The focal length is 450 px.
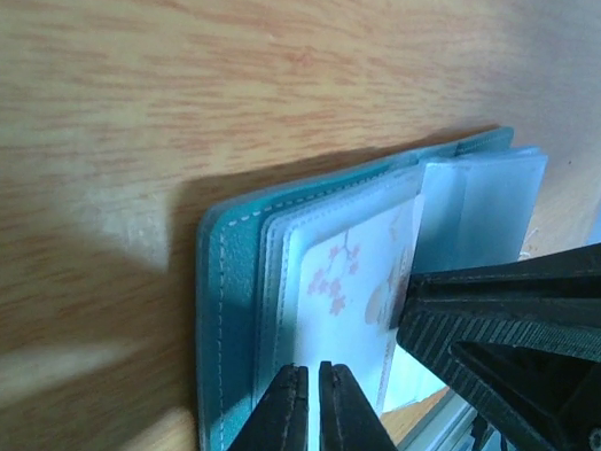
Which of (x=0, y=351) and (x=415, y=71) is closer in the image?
(x=0, y=351)

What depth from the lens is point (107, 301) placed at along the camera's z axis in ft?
0.23

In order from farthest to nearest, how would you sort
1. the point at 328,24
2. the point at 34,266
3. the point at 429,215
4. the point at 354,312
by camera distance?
the point at 429,215 → the point at 354,312 → the point at 328,24 → the point at 34,266

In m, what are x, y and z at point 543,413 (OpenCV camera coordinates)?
(0.075, 0.058, 0.135)

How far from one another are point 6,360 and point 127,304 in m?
0.02

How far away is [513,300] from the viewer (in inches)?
4.83

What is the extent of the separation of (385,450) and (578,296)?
106 millimetres

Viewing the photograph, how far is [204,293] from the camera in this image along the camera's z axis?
3.22 inches

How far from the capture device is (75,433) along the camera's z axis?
2.92 inches

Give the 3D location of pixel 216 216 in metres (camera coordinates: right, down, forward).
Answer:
(-0.014, -0.002, 0.078)

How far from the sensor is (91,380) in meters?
0.07

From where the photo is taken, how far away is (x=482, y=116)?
16.3cm

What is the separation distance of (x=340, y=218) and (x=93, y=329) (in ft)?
0.17

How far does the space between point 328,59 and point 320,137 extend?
0.02 metres

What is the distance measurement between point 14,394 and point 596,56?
0.33 m

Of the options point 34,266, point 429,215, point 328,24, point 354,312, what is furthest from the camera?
point 429,215

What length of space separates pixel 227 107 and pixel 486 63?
0.366 ft

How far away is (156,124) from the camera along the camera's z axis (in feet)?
0.22

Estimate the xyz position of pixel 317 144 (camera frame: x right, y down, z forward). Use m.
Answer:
(0.004, -0.018, 0.097)

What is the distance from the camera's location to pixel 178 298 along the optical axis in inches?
3.21

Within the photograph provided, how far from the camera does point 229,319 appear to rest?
0.09 metres

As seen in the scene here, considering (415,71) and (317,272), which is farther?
(415,71)

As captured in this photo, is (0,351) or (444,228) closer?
(0,351)
